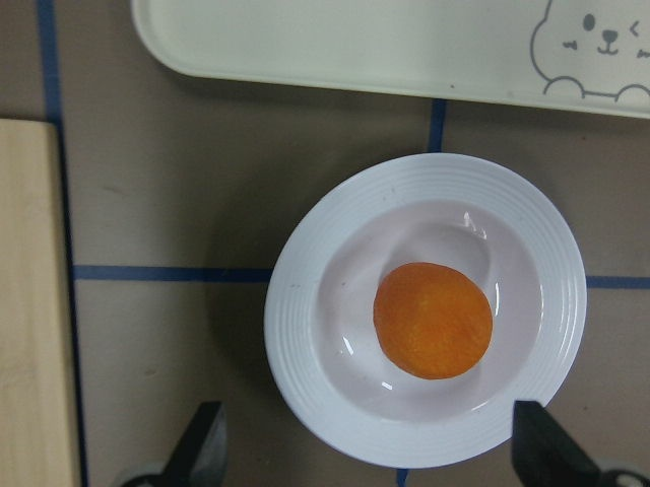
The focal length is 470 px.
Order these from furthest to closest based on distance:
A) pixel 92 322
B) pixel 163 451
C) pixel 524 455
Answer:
pixel 163 451 → pixel 92 322 → pixel 524 455

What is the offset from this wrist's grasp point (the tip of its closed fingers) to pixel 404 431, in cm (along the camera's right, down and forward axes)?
(4.0, 7.1, 16.0)

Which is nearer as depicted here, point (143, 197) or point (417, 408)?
point (143, 197)

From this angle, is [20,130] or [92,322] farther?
[92,322]

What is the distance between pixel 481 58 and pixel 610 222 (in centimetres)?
15.4

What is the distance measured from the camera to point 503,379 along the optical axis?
327mm

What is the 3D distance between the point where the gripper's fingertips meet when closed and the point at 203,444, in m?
0.06

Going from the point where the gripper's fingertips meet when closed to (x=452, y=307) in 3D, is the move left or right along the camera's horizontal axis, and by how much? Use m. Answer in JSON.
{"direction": "right", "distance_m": 0.059}

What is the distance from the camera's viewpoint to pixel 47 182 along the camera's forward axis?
0.919 feet

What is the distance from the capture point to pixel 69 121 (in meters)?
0.28

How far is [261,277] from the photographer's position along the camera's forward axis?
0.32 metres

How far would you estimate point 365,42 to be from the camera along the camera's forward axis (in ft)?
0.93

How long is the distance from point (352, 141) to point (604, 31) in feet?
0.59

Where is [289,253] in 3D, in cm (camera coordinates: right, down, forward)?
(-2.4, 0.6, 28.2)

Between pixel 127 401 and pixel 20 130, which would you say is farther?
pixel 127 401

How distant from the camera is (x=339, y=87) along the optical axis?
0.941ft

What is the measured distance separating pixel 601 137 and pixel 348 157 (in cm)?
17.8

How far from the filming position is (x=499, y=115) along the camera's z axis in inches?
12.26

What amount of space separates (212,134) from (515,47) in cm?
20.0

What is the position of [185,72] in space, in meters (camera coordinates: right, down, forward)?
(-0.084, -0.100, 0.275)

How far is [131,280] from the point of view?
1.004 ft

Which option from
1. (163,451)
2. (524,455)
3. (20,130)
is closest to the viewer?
(524,455)

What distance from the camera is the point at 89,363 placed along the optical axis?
1.031ft

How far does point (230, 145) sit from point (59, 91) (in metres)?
0.10

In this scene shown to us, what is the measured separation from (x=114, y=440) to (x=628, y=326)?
0.39m

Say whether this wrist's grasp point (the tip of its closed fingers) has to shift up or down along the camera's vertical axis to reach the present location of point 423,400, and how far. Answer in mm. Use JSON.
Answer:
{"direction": "down", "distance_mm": 51}

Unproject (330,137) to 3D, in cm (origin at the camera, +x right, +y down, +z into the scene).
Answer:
(0.1, -6.7, 30.0)
